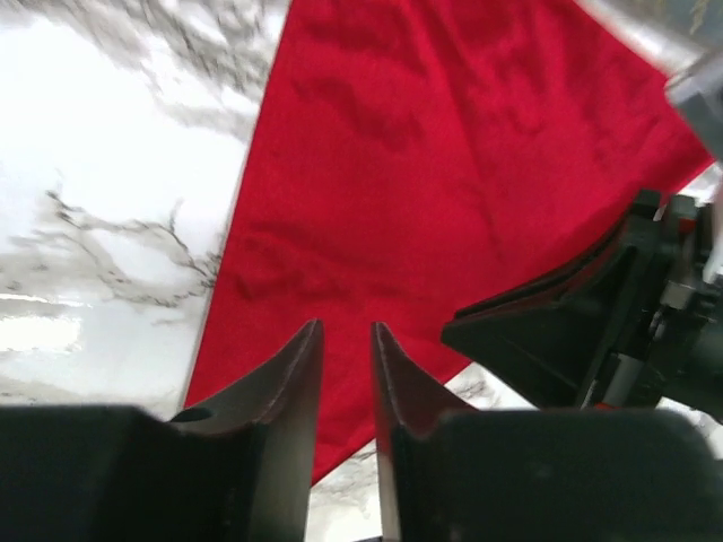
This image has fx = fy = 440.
Query: is the spot at (33, 116) further away than 11 cm from cam
Result: Yes
Query: Please report the distance between the lens and the spot at (194, 220). Report lengths in cm. No need to be exact. Use a full sentence.
Result: The distance between the lens and the spot at (194, 220) is 24 cm.
Query: The spot at (691, 239) — depth, in cm? No need to be exact. Use a full sentence.
Result: The spot at (691, 239) lies at roughly 17 cm from the camera.
Query: Determine whether the spot at (299, 448) is positioned at a distance of less than 20 cm from the camera.
Result: Yes
Query: does the camera sit more than 37 cm from the spot at (190, 150)
Result: No
Query: what depth is the spot at (216, 278) at
Report lengths in cm. No need to be exact. Use a full sentence.
Result: The camera depth at the spot at (216, 278) is 24 cm.
